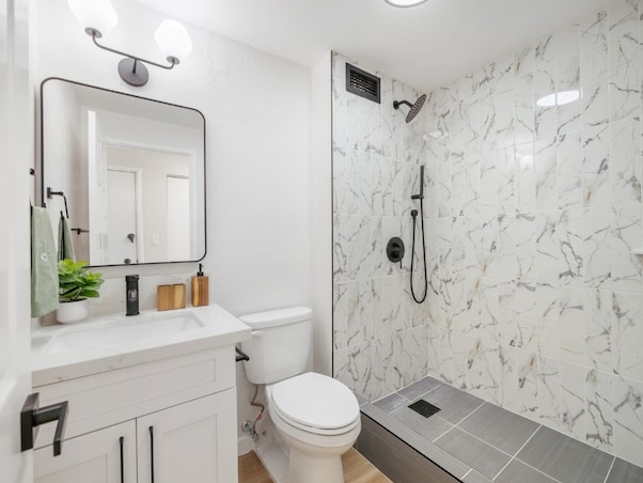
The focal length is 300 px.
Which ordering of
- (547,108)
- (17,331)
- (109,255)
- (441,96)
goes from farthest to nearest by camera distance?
(441,96) → (547,108) → (109,255) → (17,331)

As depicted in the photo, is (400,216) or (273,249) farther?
(400,216)

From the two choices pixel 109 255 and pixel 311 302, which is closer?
pixel 109 255

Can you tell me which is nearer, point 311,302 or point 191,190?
point 191,190

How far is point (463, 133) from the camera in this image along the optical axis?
7.19ft

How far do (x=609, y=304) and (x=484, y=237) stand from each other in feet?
2.40

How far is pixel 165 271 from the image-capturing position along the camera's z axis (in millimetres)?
1533

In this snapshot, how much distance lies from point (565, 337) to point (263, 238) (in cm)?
187

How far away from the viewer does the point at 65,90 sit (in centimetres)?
130

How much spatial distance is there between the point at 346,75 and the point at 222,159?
99cm

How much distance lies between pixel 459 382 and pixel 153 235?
7.51 ft

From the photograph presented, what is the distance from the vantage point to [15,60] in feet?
1.71

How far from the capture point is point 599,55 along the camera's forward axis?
1576mm

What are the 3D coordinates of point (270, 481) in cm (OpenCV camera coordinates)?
(-26, 124, 153)

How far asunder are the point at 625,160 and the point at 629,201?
21cm

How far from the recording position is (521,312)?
1.88m

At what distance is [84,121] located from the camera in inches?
53.0

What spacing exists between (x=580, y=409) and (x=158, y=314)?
230 centimetres

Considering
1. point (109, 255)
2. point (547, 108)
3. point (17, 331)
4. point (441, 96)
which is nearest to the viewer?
point (17, 331)

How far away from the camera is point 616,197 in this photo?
1.52m

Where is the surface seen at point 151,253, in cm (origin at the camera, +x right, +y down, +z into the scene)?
(-85, 6, 148)

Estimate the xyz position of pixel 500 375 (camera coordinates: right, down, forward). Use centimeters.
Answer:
(120, 90, 198)

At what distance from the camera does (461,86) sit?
221 cm
